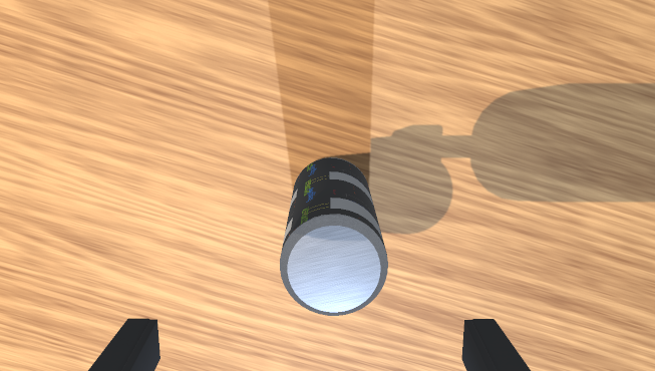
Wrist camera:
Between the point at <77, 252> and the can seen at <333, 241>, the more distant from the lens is the point at <77, 252>.
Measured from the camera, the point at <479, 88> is 39.7 centimeters away.
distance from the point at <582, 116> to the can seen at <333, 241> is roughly 22.0 centimeters
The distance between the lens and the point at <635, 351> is 44.8 centimeters.
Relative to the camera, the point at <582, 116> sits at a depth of 40.2 centimeters.
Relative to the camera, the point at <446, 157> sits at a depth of 40.9 centimeters.
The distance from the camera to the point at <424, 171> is 41.2 centimeters.
